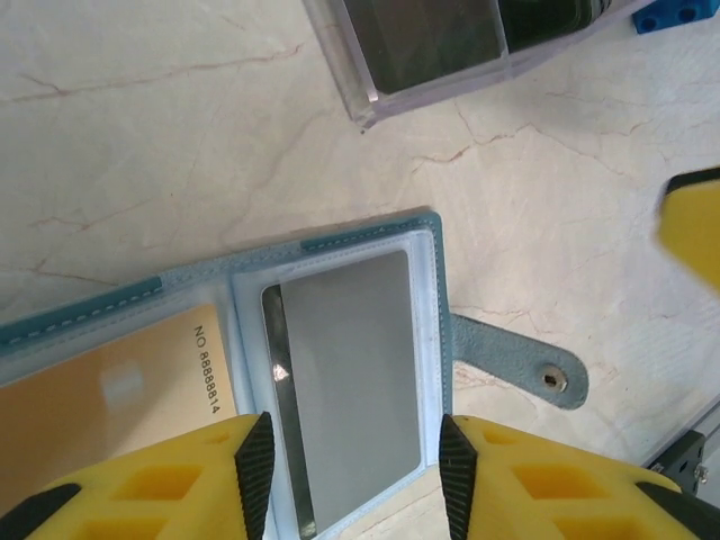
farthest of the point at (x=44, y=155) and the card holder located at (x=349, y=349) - the card holder located at (x=349, y=349)
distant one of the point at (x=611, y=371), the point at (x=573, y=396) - the point at (x=611, y=371)
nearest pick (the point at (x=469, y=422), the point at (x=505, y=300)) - the point at (x=469, y=422)
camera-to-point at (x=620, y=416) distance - 29.7 cm
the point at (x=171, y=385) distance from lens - 10.9 cm
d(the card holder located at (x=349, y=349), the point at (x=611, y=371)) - 21.7 cm
